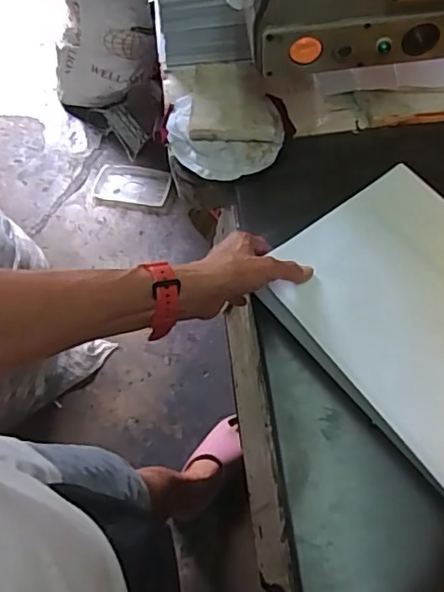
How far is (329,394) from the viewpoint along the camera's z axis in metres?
0.572

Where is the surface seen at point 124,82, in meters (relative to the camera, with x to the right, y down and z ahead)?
(-0.344, -0.767, 1.918)

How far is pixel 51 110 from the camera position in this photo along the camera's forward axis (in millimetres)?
2125

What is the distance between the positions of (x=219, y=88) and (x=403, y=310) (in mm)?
415

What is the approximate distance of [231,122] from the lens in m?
0.713

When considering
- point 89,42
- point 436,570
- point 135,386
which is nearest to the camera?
point 436,570

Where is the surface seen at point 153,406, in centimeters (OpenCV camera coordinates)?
(-18.0, 29.3, 152.0)

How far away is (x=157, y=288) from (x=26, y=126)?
186.3 cm

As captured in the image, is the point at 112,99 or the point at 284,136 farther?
the point at 112,99

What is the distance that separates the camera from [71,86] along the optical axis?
2013 mm

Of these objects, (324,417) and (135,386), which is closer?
(324,417)

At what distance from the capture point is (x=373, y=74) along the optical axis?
2.461 ft

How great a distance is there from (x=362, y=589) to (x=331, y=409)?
15.9cm

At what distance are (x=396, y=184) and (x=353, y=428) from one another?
273 mm

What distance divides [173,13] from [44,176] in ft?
4.395

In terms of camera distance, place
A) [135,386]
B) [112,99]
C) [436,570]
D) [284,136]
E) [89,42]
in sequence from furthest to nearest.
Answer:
[112,99]
[89,42]
[135,386]
[284,136]
[436,570]

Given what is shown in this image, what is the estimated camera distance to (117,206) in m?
1.853

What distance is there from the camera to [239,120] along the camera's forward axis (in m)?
0.715

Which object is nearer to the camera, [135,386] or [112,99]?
[135,386]

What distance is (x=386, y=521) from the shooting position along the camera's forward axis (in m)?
0.518

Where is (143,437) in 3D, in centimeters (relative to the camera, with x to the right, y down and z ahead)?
(-20.0, 36.3, 148.4)

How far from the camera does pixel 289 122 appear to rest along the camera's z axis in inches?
29.10

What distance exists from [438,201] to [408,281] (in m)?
0.100
